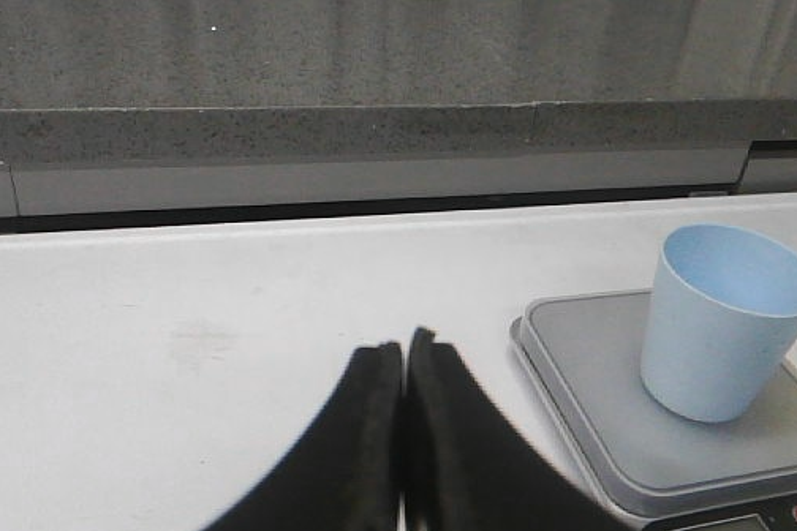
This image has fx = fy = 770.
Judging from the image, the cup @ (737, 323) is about 101 millimeters long.
